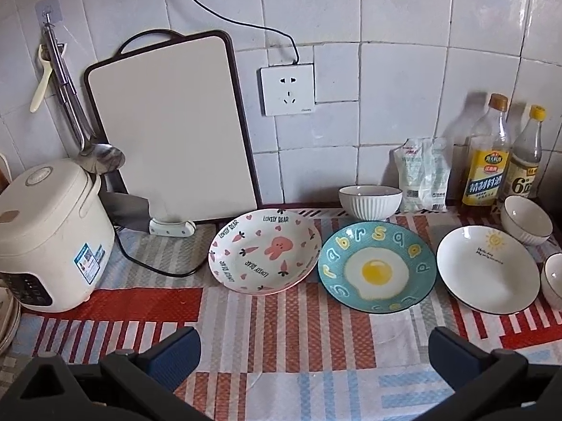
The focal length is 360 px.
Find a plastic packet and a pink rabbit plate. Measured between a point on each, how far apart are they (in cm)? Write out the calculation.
Plastic packet: pixel (422, 162), depth ≈ 65.4 cm
Pink rabbit plate: pixel (265, 250), depth ≈ 64.9 cm
Difference in the image plane ≈ 34.4 cm
Depth difference = 65.4 - 64.9 = 0.5 cm
Distance = √(difference in the image plane² + depth difference²) = √(34.4² + 0.5²) = 34.4 cm
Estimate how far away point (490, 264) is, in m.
0.600
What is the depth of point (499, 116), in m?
0.548
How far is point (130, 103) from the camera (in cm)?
53.4
